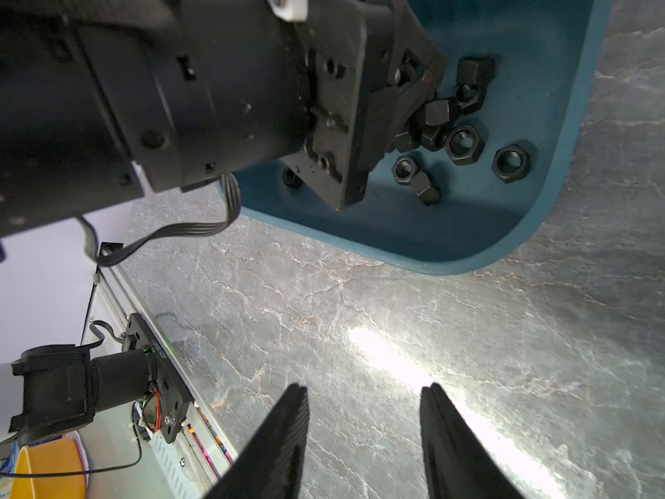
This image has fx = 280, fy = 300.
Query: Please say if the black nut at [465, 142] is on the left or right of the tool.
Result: right
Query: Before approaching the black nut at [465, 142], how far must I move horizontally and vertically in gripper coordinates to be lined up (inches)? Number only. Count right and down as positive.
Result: [2.6, -2.4]
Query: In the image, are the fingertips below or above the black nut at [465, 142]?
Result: below
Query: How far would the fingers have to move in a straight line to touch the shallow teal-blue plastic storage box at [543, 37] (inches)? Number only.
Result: 7.8
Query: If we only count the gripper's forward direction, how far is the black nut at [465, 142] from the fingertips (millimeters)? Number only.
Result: 128
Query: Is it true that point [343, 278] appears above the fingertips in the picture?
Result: yes
